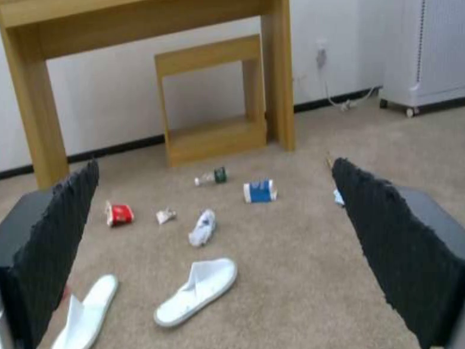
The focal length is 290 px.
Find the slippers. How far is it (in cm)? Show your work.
Position in the image: (197, 290)
Edges: (153, 316), (233, 260)
Apparent size = √((233 − 153)² + (316 − 260)²) = 98 px
Physical size ≈ 25.0 cm
Distance from the camera = focal length × physical size ÷ apparent size = 290 × 25.0 ÷ 98 = 74.0 cm
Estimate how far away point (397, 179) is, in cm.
110.7
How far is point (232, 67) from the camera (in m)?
2.006
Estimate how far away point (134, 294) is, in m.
0.832
